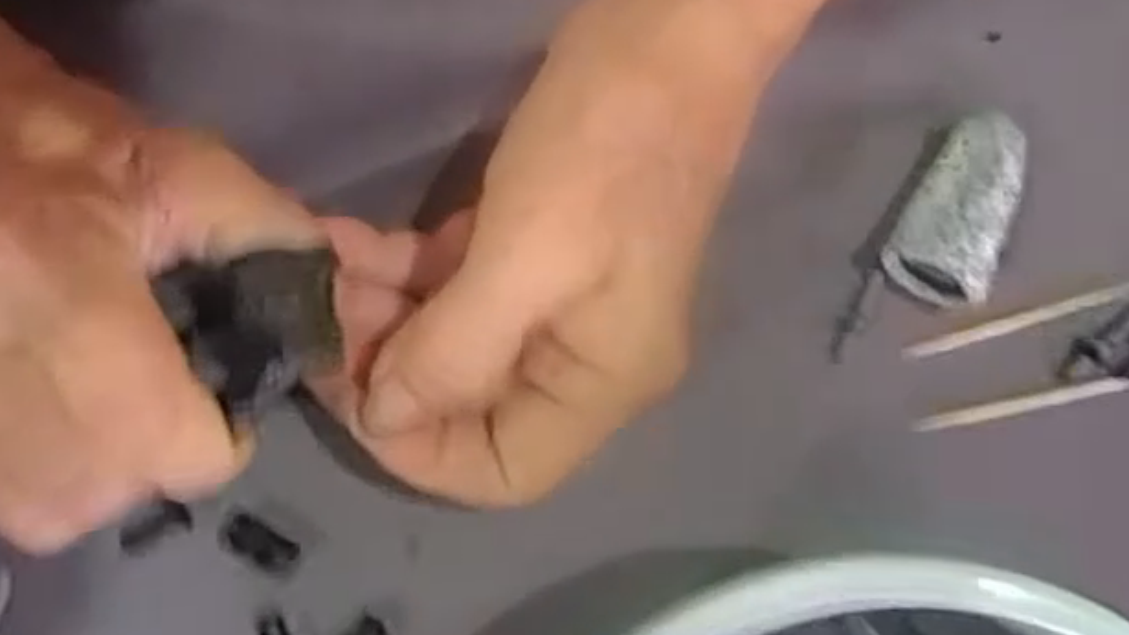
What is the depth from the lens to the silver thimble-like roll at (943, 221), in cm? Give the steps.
Edges: (1008, 114), (915, 300)
Actual size parallel to the image plane ≈ 5.0 cm
Size in pixels = sqrt((1008 - 915)^2 + (300 - 114)^2) = 208 px
Focal length ≈ 1210 px
Depth = focal length * actual size / size in pixels = 1210 * 5.0 / 208 = 29.1 cm
